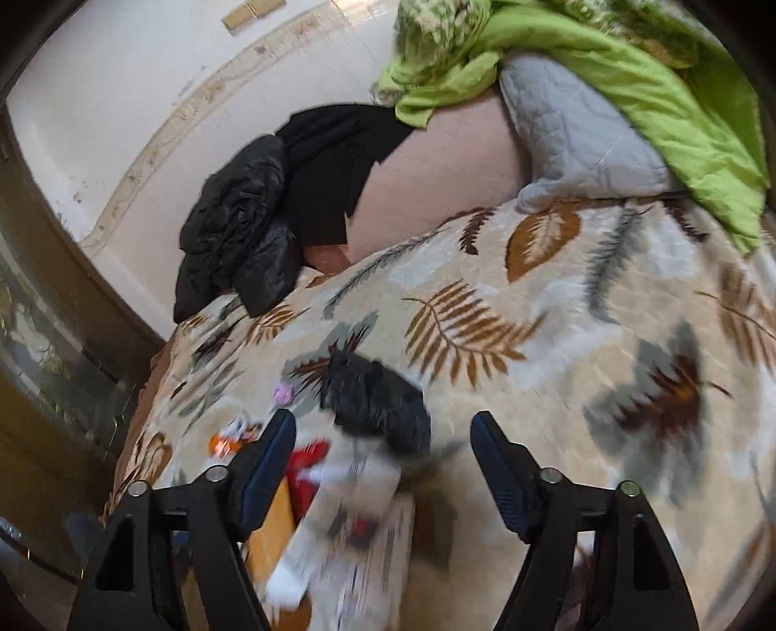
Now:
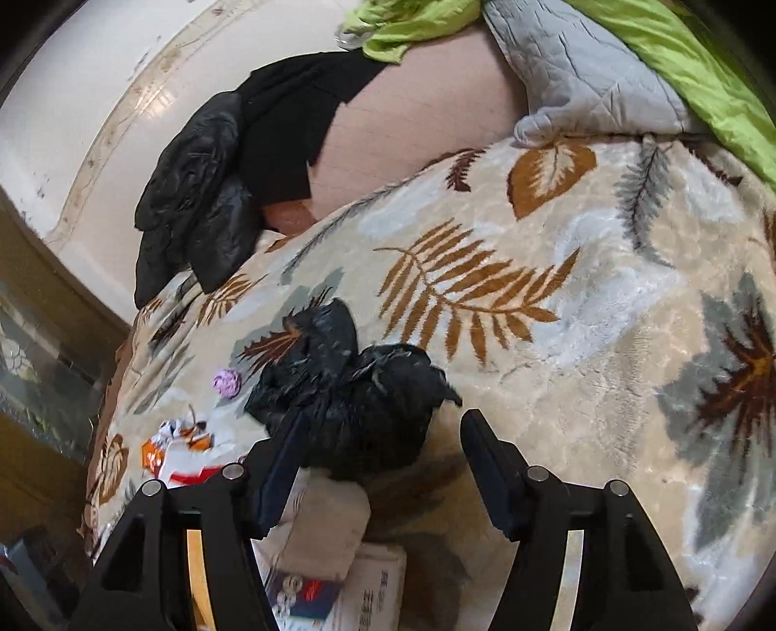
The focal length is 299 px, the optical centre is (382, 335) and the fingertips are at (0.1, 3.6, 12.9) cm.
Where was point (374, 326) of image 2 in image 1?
[401, 359]
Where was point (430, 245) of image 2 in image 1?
[444, 300]
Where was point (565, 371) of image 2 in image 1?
[526, 393]
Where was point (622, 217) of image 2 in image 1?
[586, 282]
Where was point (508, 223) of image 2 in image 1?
[502, 286]
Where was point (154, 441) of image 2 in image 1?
[222, 435]
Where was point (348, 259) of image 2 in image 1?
[382, 304]
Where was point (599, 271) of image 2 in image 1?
[558, 327]
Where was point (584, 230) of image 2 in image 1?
[554, 295]
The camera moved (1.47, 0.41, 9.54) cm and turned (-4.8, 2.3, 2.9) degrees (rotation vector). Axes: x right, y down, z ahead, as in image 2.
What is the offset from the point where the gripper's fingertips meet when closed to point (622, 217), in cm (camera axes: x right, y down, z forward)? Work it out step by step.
In image 1: (586, 282)
Lens distortion: too large to triangulate
Estimated depth ~ 15.9 cm
Right of the camera ~ 18.3 cm
Down from the camera ~ -9.0 cm
Offset = (right, down, depth) - fingertips = (18.3, -9.0, 15.9) - (0.1, 3.6, 12.9) = (18.2, -12.6, 3.0) cm
Is that point where the fingertips would close? no
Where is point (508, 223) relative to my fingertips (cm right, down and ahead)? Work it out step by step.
In image 1: (502, 286)
Lens distortion: too large to triangulate
Estimated depth ~ 22.1 cm
Right of the camera ~ 10.5 cm
Down from the camera ~ -9.4 cm
Offset = (right, down, depth) - fingertips = (10.5, -9.4, 22.1) - (0.1, 3.6, 12.9) = (10.4, -13.0, 9.2) cm
Is that point where the fingertips would close? no
